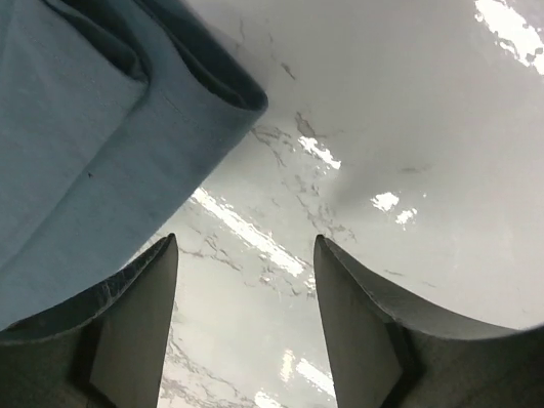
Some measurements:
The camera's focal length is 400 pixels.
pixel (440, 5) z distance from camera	4 in.
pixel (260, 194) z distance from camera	7 in.
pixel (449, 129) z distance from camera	5 in.
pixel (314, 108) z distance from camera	5 in.
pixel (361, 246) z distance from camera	7 in.
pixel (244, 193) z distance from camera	7 in.
